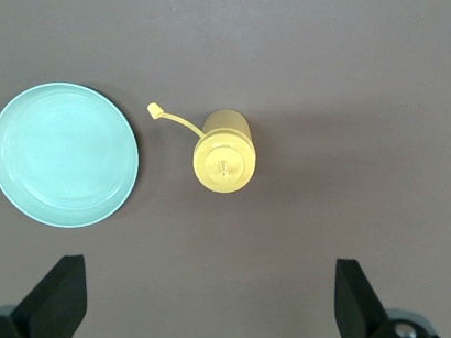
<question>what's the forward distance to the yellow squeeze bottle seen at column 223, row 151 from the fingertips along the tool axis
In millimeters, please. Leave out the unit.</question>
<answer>248</answer>
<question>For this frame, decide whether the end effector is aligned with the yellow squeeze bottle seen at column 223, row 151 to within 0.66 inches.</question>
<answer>Yes.</answer>
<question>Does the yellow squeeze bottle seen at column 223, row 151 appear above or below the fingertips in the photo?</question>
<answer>Above.</answer>
